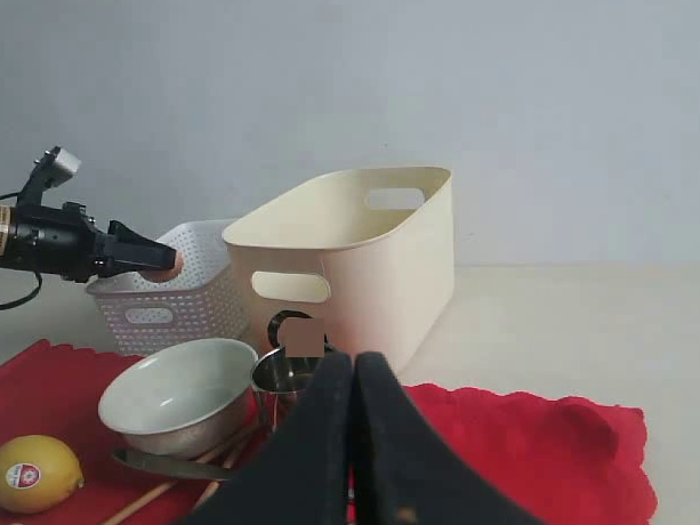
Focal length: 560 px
The spot at pixel column 194, row 494 closer than 20in to the lens? Return a boolean.
Answer: true
Quick one: depth of the spot at pixel column 378, row 452 (inches)? No need to be exact.
Answer: approx. 3in
dist the spot at pixel column 194, row 494 to the spot at pixel column 466, row 101 (inches)? No need to be exact.
Answer: approx. 17in
Can you estimate how far the spot at pixel column 157, row 502 is from the spot at pixel column 313, row 501 (inches)? No need to be exact.
Answer: approx. 14in
Tell me if the spot at pixel column 157, row 502 is beyond 30in from the camera. Return a boolean.
Answer: false
Give the depth of the spot at pixel column 313, row 501 relative to the camera. I need it in inches. No need to be exact.
Answer: approx. 3in
Work out how far the spot at pixel column 443, row 112 is from the camera's viewpoint. I need it in inches. No need to be exact.
Answer: approx. 24in
Need depth of the spot at pixel column 283, row 2 from the camera. I need it in inches. No need to be exact.
Answer: approx. 23in
